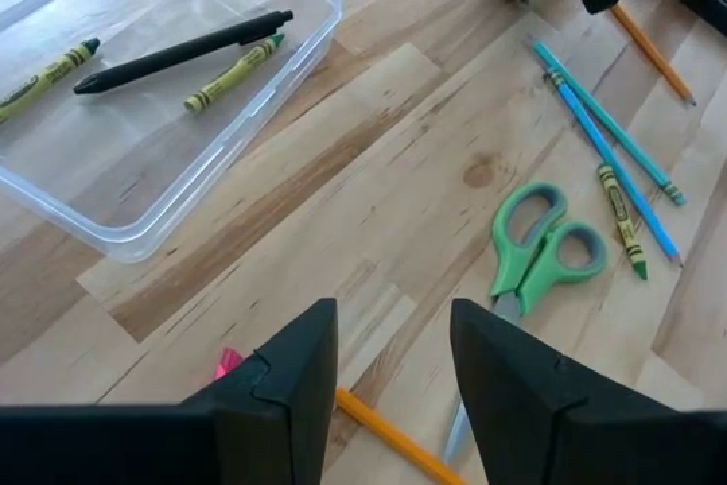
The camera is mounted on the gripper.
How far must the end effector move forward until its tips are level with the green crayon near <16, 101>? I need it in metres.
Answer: about 0.145 m
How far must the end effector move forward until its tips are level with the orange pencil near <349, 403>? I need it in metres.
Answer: about 0.075 m
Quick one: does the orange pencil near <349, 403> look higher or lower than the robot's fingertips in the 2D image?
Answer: lower
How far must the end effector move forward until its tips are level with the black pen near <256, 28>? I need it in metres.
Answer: about 0.219 m
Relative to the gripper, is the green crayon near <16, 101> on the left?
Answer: yes
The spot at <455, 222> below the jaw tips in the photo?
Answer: no
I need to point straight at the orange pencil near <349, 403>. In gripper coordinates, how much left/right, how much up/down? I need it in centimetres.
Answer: left 1.5 cm and down 8.7 cm
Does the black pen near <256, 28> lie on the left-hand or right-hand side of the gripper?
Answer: left
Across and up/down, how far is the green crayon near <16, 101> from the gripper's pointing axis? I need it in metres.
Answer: left 0.194 m and up 0.049 m
